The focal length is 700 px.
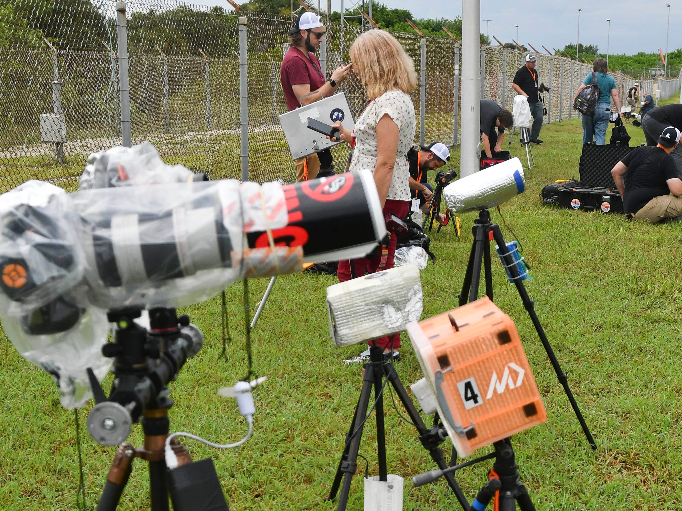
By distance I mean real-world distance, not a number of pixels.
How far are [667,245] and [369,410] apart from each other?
19.2 feet

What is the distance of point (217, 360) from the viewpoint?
4482mm

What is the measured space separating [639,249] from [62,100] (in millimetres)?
6163

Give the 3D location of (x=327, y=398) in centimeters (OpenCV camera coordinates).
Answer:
(-8, 84, 406)

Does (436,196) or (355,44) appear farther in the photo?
(436,196)

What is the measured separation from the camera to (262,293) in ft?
19.6

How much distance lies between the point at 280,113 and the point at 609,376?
250 inches

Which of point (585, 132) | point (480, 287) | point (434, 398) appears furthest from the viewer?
point (585, 132)

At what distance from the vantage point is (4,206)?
46.4 inches

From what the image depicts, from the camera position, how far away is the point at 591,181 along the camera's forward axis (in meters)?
10.3

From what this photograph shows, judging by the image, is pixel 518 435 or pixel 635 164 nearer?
pixel 518 435

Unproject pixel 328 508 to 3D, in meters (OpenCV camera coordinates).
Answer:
(-0.05, 1.11, 3.03)

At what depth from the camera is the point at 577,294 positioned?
19.7ft

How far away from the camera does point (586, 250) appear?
744cm

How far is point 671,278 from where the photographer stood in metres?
6.44

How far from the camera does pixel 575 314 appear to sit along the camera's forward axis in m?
5.48

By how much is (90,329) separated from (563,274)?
5.90m

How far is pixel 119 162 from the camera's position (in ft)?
4.67

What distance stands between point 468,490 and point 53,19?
5.66 metres

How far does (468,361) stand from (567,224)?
7509 mm

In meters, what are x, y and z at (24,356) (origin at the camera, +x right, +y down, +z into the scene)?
(-0.56, 0.18, 1.24)

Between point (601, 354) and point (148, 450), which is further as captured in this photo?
point (601, 354)

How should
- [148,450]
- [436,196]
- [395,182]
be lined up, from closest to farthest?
[148,450] → [395,182] → [436,196]
